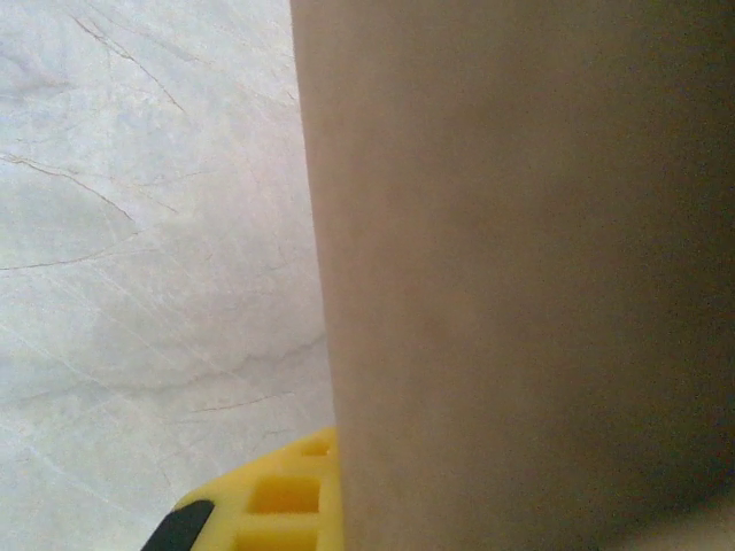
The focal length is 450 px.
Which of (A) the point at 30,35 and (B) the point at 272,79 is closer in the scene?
(A) the point at 30,35

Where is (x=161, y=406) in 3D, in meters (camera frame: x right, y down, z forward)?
(-0.075, 0.049, 0.169)

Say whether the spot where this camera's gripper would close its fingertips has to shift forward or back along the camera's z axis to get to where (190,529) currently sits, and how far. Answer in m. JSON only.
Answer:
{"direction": "back", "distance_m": 0.037}

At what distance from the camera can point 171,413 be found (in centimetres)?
17.0

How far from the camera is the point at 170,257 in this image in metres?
0.181

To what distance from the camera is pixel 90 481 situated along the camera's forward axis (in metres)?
0.153

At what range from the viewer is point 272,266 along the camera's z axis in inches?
8.01

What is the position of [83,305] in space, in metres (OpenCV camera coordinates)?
(-0.100, 0.010, 0.162)

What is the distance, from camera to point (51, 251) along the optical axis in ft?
0.522

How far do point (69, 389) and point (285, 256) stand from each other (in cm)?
9.8

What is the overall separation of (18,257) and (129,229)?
37 millimetres

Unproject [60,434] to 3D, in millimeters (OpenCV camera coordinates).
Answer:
(-102, 53, 151)

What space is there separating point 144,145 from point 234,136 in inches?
1.56

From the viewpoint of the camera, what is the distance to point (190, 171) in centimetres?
19.1

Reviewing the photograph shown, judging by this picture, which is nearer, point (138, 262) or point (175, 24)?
point (138, 262)

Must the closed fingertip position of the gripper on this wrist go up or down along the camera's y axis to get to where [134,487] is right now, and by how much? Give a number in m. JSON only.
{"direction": "down", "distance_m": 0.040}

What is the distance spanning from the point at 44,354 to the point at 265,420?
85 mm

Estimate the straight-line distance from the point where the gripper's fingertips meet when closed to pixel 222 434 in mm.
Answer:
106

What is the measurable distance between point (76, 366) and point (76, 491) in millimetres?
42

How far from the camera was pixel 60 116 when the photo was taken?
16.9cm

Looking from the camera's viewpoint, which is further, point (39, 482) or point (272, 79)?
point (272, 79)

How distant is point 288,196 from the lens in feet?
0.703

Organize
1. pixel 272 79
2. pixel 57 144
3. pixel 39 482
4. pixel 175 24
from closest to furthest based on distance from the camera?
pixel 39 482
pixel 57 144
pixel 175 24
pixel 272 79

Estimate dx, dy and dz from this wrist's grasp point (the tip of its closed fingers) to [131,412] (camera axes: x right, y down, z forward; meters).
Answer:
(-0.085, 0.014, 0.071)

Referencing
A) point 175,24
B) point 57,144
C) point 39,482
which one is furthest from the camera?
point 175,24

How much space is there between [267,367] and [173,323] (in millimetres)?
43

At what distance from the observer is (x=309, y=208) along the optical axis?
0.219 metres
